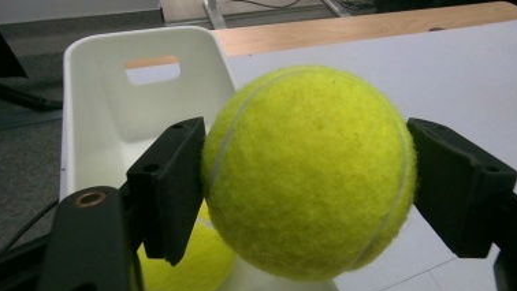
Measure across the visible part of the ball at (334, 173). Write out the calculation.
True span ≈ 6.2 cm
Edges: (203, 173), (416, 173)
Span in pixels = 416 - 203 = 213 px
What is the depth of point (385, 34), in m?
0.488
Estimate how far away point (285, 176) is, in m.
0.072
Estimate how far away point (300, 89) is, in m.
0.078
